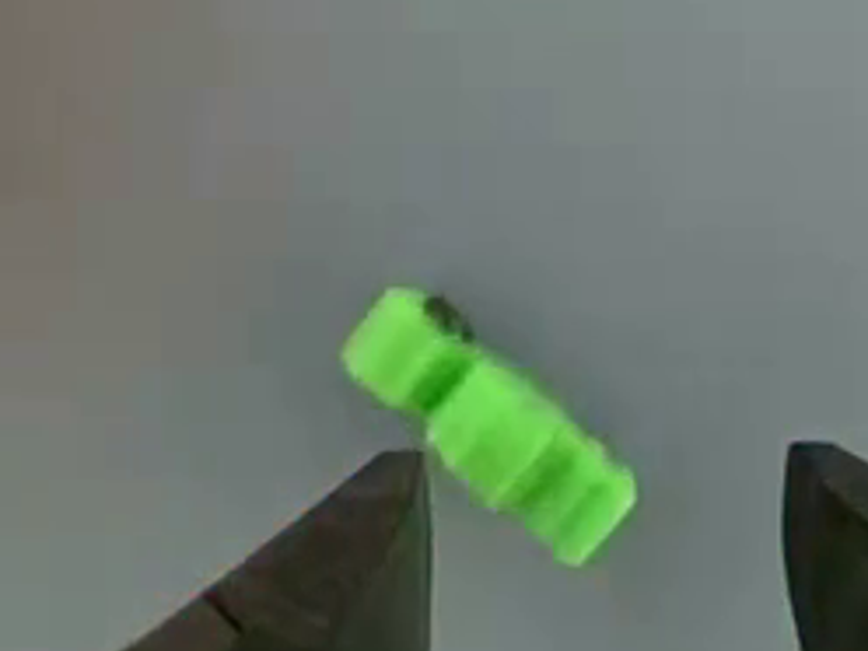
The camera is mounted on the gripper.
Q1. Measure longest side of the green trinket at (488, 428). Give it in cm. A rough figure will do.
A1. Approximately 4 cm.

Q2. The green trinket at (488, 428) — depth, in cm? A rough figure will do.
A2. Approximately 12 cm.

